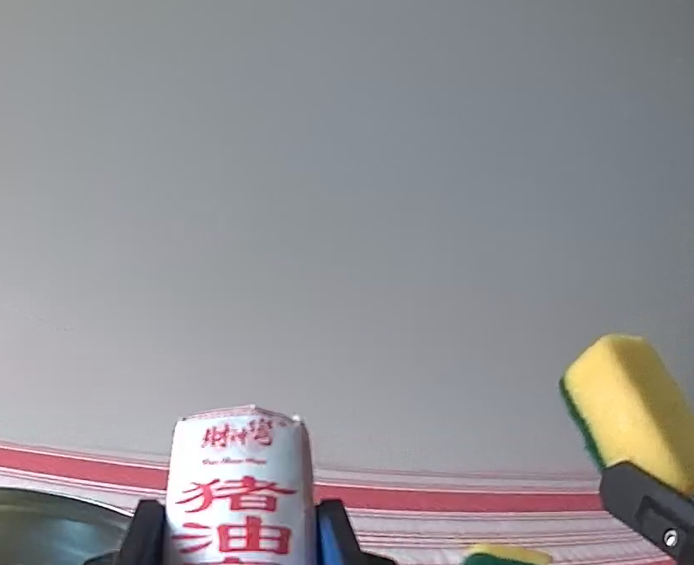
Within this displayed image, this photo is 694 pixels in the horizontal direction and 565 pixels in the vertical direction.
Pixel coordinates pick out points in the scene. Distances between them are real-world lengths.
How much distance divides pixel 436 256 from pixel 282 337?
0.194 m

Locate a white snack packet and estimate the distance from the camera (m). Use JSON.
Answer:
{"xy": [238, 558], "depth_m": 0.092}

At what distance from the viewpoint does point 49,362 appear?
492 millimetres

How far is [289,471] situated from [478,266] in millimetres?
506

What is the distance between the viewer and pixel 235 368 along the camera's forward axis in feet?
1.752

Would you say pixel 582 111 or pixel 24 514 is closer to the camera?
pixel 24 514

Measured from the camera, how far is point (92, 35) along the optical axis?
0.490m

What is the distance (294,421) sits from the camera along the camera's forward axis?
0.123 metres

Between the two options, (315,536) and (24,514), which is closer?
(315,536)

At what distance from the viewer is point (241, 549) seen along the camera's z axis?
0.093m

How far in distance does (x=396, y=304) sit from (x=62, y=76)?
0.453m

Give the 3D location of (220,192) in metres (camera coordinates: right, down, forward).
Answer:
(-0.128, -0.097, 0.526)

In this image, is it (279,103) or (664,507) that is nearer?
(664,507)

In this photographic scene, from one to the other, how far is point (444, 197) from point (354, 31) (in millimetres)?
214

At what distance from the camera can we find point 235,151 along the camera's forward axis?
52.7 centimetres

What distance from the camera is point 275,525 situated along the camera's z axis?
0.326 feet

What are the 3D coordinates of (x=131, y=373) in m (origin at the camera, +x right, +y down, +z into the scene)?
(-0.230, 0.094, 0.511)

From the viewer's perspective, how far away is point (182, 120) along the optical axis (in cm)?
51.5
